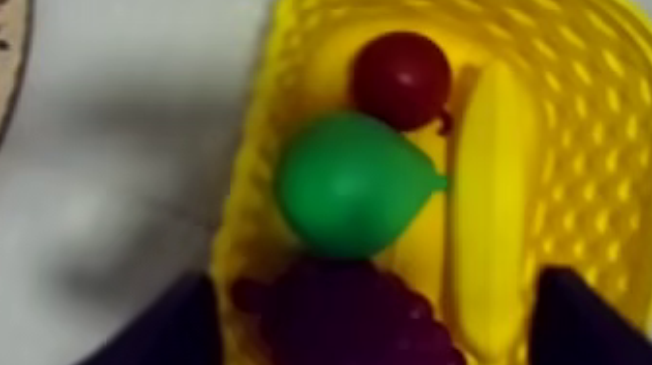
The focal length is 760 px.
* **the pear span across:** 62 millimetres
* **the grapes or the banana in front:** the grapes
* **the pear @ (351, 186) to the small red fruit @ (403, 78) dist:** 58 millimetres
